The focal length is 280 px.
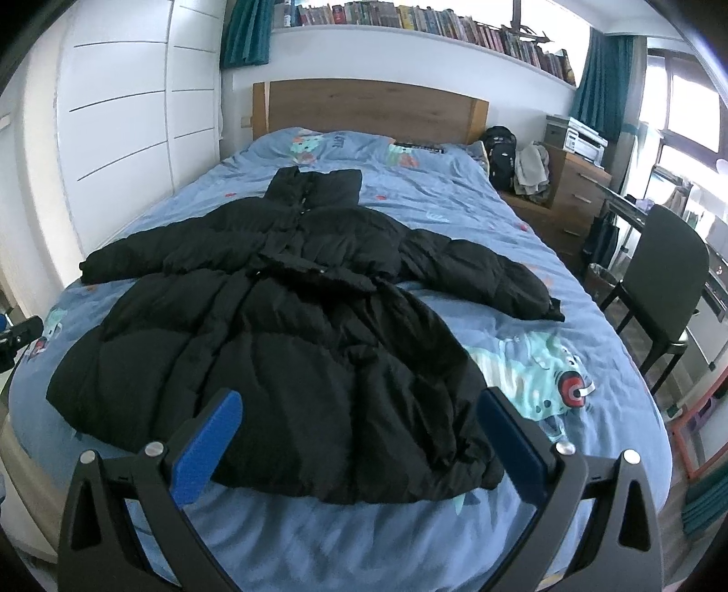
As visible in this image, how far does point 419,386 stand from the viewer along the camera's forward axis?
0.846 feet

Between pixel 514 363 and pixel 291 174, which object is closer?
pixel 514 363

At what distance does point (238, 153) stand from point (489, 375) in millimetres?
1541

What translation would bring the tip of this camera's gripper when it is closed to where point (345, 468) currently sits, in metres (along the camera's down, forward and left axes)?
(0.090, 0.061, 0.012)

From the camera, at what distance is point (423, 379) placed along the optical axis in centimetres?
26.8

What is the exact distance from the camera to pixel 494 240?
69.8cm

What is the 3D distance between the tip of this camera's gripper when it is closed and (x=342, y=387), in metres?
0.11

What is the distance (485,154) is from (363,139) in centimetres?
72.2

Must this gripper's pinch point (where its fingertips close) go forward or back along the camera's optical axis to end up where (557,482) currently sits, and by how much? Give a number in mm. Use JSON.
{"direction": "back", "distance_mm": 80}

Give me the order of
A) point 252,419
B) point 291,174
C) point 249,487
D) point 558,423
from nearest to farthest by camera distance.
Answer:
point 249,487, point 252,419, point 558,423, point 291,174

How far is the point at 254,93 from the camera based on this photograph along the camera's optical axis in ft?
4.28

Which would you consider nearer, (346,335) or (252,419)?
(252,419)

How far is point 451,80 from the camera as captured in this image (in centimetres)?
123.0

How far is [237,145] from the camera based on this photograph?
1563mm

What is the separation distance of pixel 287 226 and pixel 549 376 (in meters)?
0.56

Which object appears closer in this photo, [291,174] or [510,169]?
[291,174]

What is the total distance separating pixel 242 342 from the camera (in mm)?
263

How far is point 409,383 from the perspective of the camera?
0.851 feet

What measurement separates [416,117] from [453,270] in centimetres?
146.6

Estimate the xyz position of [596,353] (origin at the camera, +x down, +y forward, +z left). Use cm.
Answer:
(8.9, 37.8, -44.5)

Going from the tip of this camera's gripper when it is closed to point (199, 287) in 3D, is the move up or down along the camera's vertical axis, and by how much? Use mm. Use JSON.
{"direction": "up", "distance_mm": 61}

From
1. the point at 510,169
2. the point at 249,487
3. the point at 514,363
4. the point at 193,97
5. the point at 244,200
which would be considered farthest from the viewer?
the point at 510,169

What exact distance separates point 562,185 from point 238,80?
2175mm

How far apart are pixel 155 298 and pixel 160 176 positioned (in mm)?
1155

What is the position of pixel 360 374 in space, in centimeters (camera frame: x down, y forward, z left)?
(6.4, 25.5, -0.1)

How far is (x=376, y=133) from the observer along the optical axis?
58.20 inches

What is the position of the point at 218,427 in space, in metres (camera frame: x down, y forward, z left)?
(0.044, 0.085, 0.051)
